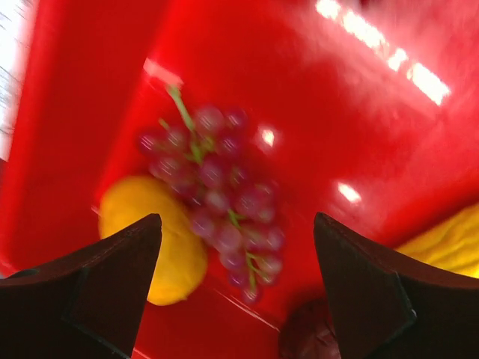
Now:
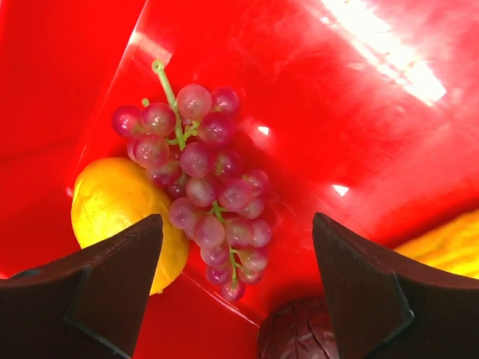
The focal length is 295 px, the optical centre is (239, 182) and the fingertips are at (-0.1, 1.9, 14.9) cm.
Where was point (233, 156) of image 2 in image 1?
[245, 167]
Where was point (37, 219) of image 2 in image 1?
[68, 233]
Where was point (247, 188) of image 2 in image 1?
[259, 195]
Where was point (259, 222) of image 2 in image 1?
[272, 227]
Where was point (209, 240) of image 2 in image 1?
[227, 246]
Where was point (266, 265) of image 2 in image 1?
[281, 268]
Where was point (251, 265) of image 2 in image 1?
[267, 268]
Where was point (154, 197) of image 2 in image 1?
[175, 208]
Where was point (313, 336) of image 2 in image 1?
[331, 333]
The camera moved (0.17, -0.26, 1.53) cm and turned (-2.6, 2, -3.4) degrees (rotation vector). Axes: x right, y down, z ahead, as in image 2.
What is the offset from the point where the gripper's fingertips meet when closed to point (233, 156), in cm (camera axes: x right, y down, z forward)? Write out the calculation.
Match in image 1: (245, 167)
Lens distortion: small
With the camera's turn undone = (245, 167) rotated by (2.6, -2, 3.4) degrees = (236, 154)
Parallax in x = 236 - 233 = 3 px, too small to triangulate
Depth ~ 15.6 cm
Right of the camera = (x - centre x) * depth / focal length = (233 - 239) * 15.6 / 295 = -0.3 cm
Down from the camera = (y - centre y) * depth / focal length = (156 - 182) * 15.6 / 295 = -1.4 cm
Offset = (right, down, depth) - fingertips = (-0.3, -1.4, 15.6) - (-0.1, 1.9, 14.9) = (-0.2, -3.3, 0.7) cm
Would closing now pinch that exact spot? no
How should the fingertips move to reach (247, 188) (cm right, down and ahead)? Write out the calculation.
Match in image 1: (259, 195)
Lens distortion: small
With the camera's turn undone = (259, 195) rotated by (2.6, -2, 3.4) degrees = (248, 182)
Parallax in y = 182 - 188 = -6 px, too small to triangulate
Depth ~ 15.5 cm
Right of the camera = (x - centre x) * depth / focal length = (247 - 239) * 15.5 / 295 = 0.4 cm
Down from the camera = (y - centre y) * depth / focal length = (188 - 182) * 15.5 / 295 = 0.3 cm
Offset = (right, down, depth) - fingertips = (0.4, 0.3, 15.5) - (-0.1, 1.9, 14.9) = (0.5, -1.6, 0.6) cm
Would closing now pinch that exact spot? no
